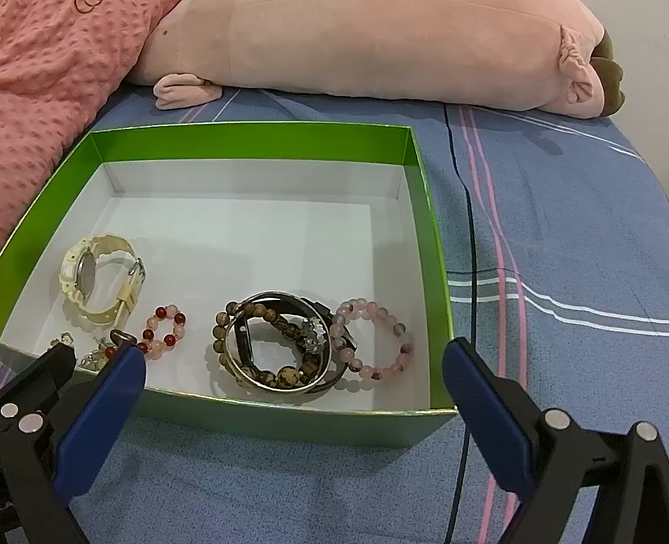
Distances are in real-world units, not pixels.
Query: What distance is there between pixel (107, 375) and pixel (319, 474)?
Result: 14.0 cm
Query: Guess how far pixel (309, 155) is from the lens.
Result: 27.3 cm
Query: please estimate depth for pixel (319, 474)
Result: 18.1 cm
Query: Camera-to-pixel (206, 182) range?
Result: 29.4 cm
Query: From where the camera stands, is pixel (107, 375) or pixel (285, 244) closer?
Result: pixel (107, 375)
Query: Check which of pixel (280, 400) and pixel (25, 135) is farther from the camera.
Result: pixel (25, 135)
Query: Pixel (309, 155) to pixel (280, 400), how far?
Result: 17.9 cm
